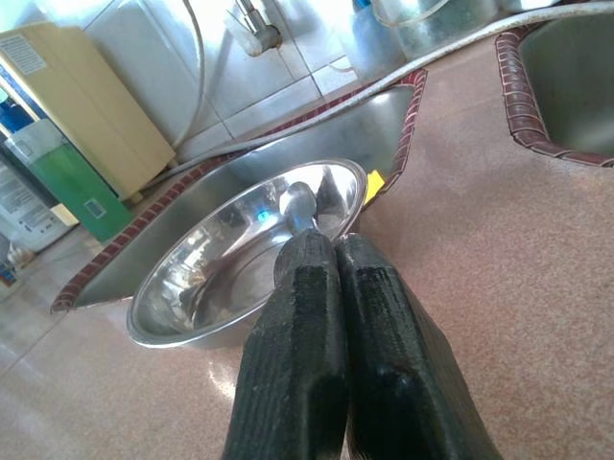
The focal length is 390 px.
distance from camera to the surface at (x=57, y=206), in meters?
0.692 meters
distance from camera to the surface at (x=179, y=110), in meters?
0.689 meters
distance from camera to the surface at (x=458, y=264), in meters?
0.152 meters
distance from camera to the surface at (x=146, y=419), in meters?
0.173 meters
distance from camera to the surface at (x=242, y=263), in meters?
0.262 meters
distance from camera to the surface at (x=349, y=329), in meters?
0.067 meters
